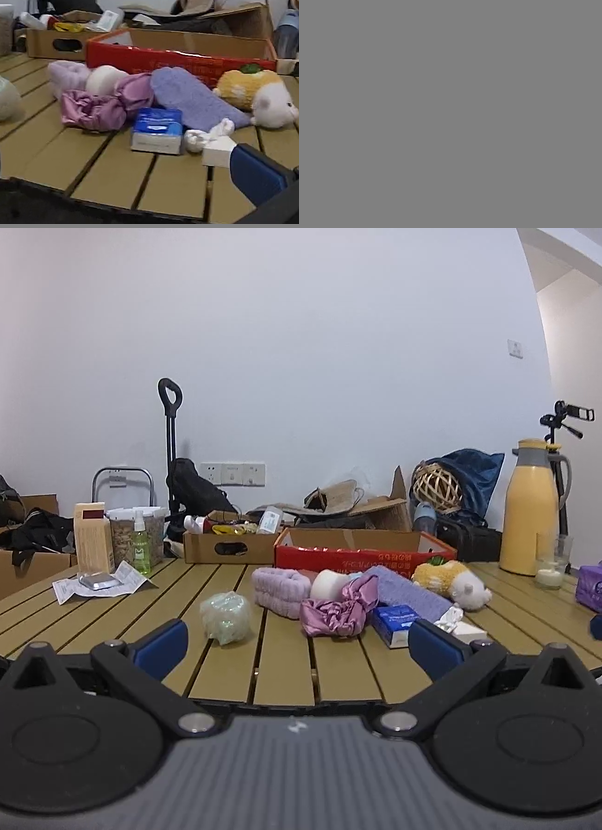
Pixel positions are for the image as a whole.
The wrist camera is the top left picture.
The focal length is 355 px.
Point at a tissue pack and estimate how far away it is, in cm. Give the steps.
Pixel: (157, 130)
Edge pixels: (131, 128), (183, 133)
Size in the image = sqrt((183 - 131)**2 + (133 - 128)**2) = 52 px
Actual size ~ 5.6 cm
Distance from the camera = focal length * actual size / size in the image = 355 * 5.6 / 52 = 38.2 cm
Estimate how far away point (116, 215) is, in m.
0.271
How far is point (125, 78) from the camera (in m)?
0.450
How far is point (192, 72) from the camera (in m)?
0.561
